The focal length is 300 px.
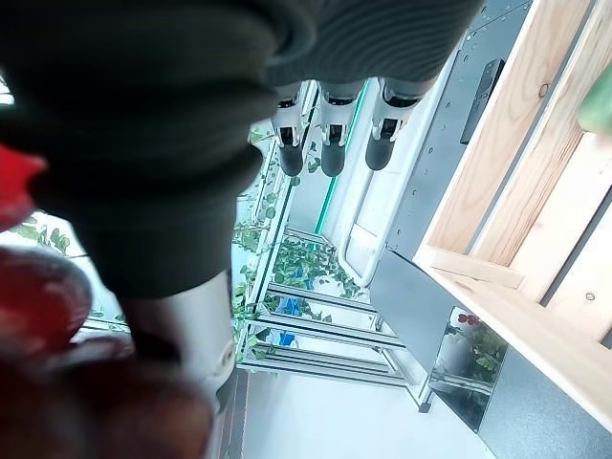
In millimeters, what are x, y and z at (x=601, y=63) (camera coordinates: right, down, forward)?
(330, -193, 312)

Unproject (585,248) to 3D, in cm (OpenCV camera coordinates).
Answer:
(31.2, 0.4, 31.9)

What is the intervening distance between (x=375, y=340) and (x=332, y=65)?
1.09m

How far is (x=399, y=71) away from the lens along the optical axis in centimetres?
8.5

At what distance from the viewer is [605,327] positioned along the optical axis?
0.29 meters

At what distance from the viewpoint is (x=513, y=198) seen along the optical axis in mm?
364

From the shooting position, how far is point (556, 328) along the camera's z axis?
296 millimetres

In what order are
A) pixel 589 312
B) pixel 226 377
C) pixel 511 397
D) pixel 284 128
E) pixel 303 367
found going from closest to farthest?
pixel 226 377 → pixel 284 128 → pixel 589 312 → pixel 511 397 → pixel 303 367

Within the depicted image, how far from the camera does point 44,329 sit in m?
0.08

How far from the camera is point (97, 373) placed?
0.08 m

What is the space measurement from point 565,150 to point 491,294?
0.616 feet

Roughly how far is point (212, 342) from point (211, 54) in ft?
0.21

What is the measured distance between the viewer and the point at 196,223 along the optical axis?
62 mm

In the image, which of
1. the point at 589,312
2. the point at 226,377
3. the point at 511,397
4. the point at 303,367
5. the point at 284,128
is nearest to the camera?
the point at 226,377

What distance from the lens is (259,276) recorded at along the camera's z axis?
96.0cm

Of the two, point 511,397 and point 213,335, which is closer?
point 213,335

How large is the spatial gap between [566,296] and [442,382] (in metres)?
0.24

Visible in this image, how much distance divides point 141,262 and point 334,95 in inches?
4.72

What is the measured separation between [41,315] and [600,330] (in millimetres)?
428

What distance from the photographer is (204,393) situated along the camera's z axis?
0.08 meters

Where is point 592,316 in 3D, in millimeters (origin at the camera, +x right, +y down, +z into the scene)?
(301, 73, 299)

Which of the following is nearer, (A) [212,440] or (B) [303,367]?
(A) [212,440]

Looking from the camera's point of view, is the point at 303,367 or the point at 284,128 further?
the point at 303,367
